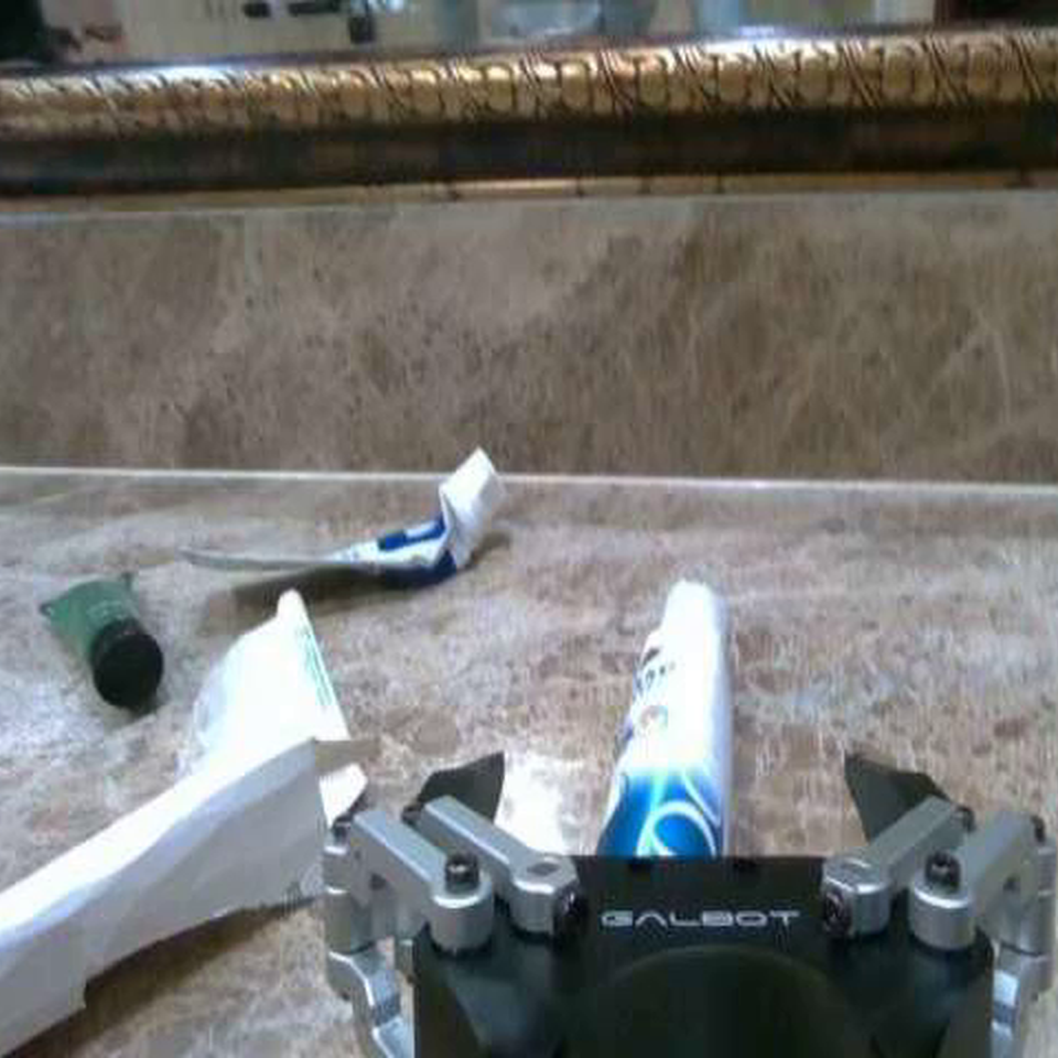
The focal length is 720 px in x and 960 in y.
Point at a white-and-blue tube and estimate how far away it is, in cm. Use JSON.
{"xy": [666, 719], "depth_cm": 22.5}
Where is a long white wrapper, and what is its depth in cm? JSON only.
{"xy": [150, 849], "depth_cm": 19.6}
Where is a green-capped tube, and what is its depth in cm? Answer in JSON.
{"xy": [106, 638], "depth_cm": 28.8}
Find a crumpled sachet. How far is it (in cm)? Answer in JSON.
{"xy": [402, 543], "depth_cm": 35.8}
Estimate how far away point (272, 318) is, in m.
0.429
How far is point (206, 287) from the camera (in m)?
0.428
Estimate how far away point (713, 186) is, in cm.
37.7
